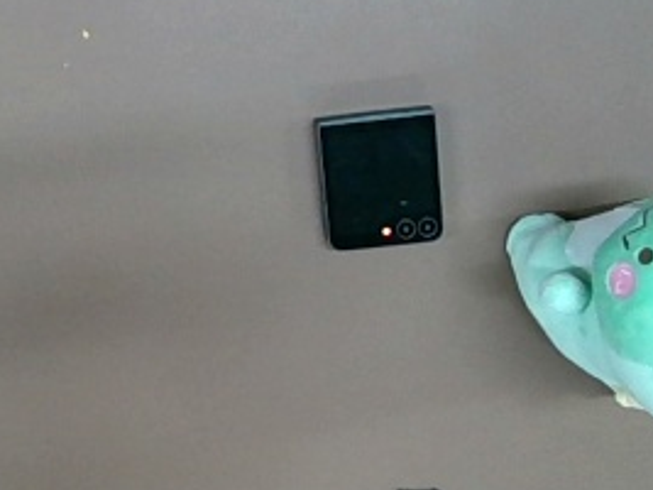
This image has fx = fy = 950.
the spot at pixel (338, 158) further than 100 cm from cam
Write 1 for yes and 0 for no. 0
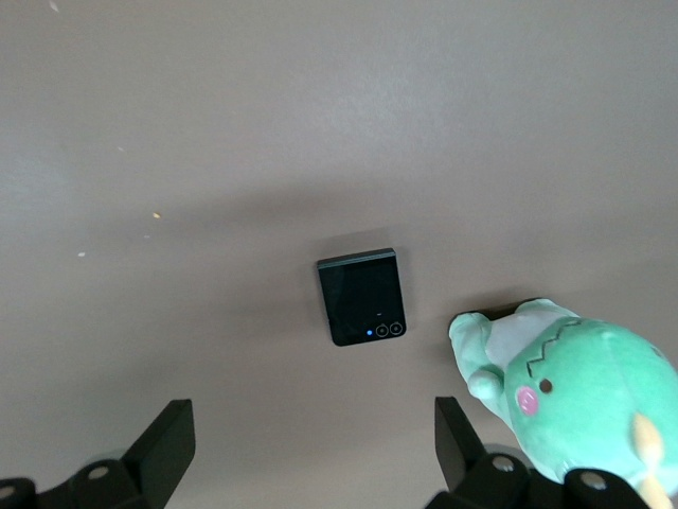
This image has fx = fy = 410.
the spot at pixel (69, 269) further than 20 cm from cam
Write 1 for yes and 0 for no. 1
